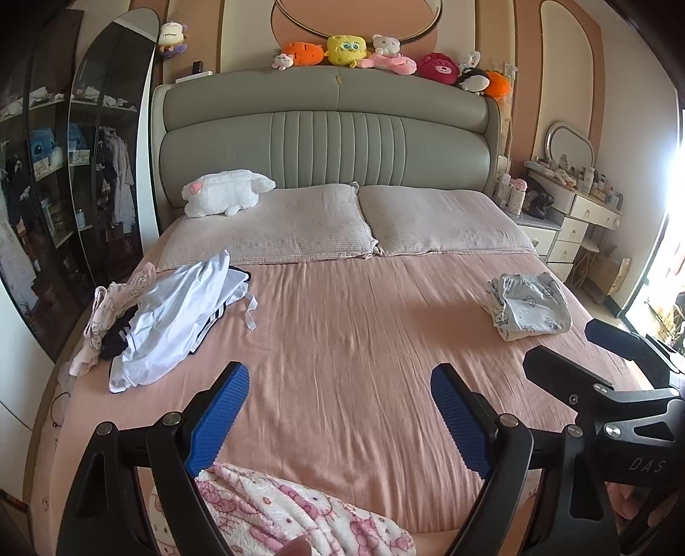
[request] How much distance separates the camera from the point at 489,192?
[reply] about 1.08 m
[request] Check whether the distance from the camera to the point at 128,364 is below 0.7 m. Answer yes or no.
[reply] yes
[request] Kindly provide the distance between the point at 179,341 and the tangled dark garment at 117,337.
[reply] about 0.18 m
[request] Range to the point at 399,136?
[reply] about 0.89 m
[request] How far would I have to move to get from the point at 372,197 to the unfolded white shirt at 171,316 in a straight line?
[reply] about 0.77 m
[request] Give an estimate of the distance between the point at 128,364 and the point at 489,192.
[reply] about 1.47 m
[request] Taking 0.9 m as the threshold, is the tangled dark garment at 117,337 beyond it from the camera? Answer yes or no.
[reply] no
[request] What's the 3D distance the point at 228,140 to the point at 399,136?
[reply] about 0.66 m
